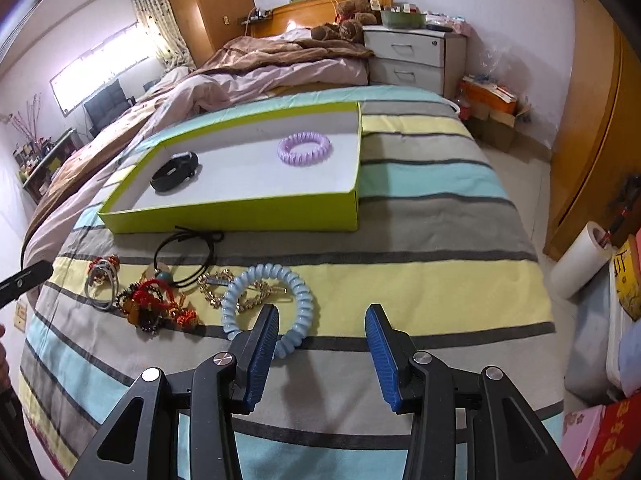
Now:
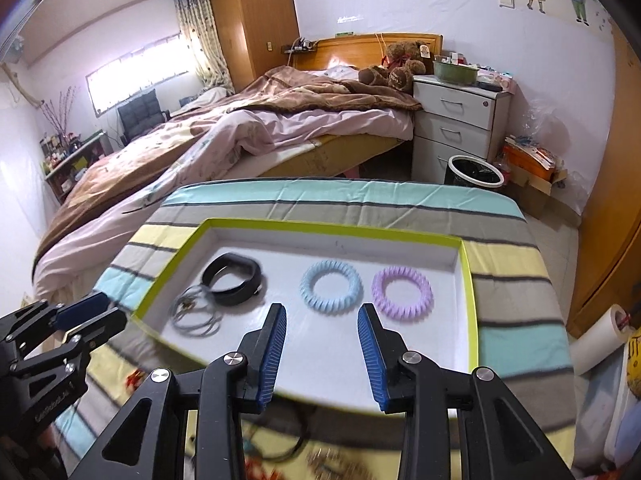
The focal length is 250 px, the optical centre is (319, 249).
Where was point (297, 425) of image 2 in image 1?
[207, 253]
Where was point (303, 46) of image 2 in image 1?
[258, 15]
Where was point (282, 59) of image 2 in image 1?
[239, 30]
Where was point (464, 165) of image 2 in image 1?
hidden
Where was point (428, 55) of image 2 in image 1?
[378, 8]
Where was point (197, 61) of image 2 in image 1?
[157, 46]
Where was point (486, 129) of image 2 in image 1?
[438, 67]
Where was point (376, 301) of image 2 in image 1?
[279, 156]
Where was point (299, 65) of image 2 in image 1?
[256, 34]
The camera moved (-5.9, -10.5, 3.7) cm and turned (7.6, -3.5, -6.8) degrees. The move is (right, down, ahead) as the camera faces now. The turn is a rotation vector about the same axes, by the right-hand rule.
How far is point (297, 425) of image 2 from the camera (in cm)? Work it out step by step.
In image 1: (207, 253)
Lens distortion: too large to triangulate
Depth by eye ≈ 14.0 cm
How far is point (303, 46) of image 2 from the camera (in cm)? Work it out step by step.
In image 1: (258, 15)
Lens distortion: too large to triangulate
Depth by eye ≈ 163.1 cm
